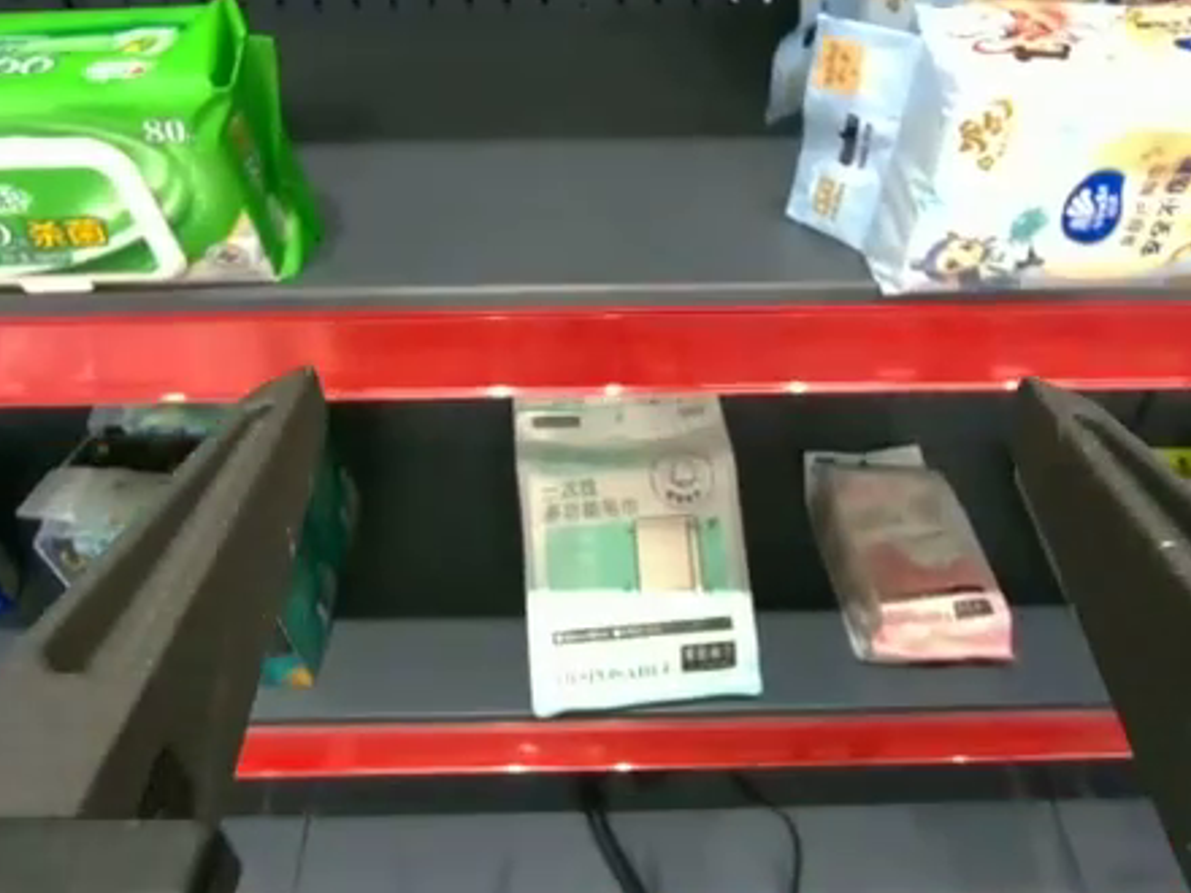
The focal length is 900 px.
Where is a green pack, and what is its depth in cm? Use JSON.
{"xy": [12, 144], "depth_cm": 31.8}
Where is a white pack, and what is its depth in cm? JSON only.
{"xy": [1121, 144], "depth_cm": 34.4}
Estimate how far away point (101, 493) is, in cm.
54.2
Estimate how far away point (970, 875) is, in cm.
95.1
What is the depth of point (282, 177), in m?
0.377
